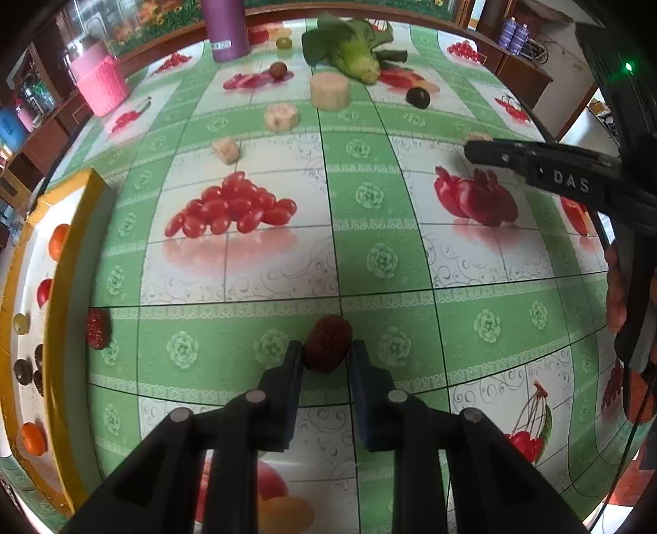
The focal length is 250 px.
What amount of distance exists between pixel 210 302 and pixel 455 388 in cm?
15.5

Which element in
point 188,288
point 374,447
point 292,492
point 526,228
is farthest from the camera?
point 526,228

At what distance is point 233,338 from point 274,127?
0.168 m

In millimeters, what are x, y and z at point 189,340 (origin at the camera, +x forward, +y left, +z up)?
(132, 80, -34)

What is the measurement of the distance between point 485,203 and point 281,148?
0.564ft

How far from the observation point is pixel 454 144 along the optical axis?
0.629 feet

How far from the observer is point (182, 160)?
0.579 ft

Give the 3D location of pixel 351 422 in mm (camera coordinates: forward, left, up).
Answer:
(120, -14, -75)

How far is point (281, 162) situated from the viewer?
173 mm

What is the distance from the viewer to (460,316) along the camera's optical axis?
5.53 inches

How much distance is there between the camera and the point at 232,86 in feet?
0.723

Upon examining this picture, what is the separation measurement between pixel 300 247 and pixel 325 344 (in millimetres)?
65

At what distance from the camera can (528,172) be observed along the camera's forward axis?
0.089m

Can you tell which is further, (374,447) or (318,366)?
(318,366)

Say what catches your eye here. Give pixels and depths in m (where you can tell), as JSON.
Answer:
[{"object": "dark red date", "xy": [327, 344], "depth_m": 0.111}, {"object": "yellow-rimmed tray", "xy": [66, 263]}]

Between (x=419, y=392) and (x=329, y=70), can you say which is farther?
(x=329, y=70)

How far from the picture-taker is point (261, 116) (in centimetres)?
19.4

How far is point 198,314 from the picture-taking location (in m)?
0.137
